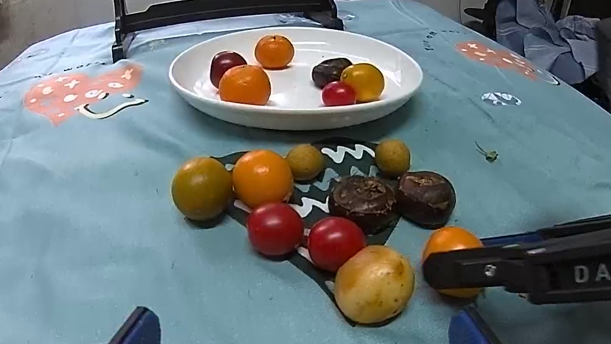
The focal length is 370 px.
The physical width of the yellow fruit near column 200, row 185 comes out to 4 cm.
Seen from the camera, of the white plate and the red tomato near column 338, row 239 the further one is the white plate.
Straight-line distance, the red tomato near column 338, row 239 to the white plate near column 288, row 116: 12 cm.
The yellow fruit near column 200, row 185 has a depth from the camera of 21 cm.
